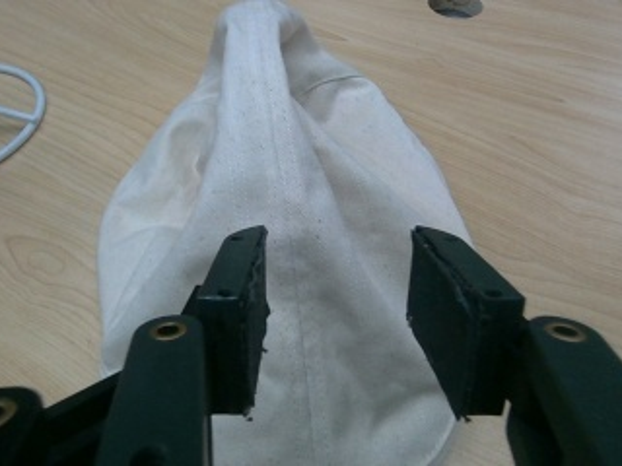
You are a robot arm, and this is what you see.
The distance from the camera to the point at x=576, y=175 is 10.6 in.
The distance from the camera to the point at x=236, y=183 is 6.4 in.
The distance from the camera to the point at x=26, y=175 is 10.5 in.
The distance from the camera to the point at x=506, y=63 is 13.3 in.
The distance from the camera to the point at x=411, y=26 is 14.5 in.
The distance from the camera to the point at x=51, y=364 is 7.8 in.
